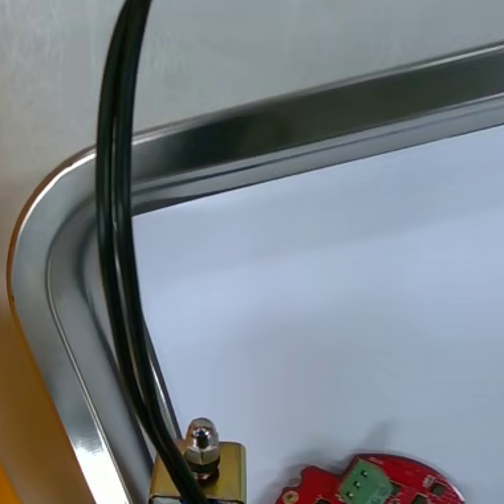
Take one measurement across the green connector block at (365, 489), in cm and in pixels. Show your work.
Physical size ≈ 1.6 cm
Opposite edges: (347, 475), (383, 503)
Size in pixels = sqrt((383 - 347)^2 + (503 - 475)^2) = 46 px
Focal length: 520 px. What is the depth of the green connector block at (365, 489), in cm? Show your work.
Depth = focal length * physical size / size in pixels = 520 * 1.6 / 46 = 18.1 cm
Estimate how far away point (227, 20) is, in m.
0.138
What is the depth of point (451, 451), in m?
0.199
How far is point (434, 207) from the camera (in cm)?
15.9
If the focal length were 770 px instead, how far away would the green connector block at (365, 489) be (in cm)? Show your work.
Depth = focal length * physical size / size in pixels = 770 * 1.6 / 46 = 26.8 cm
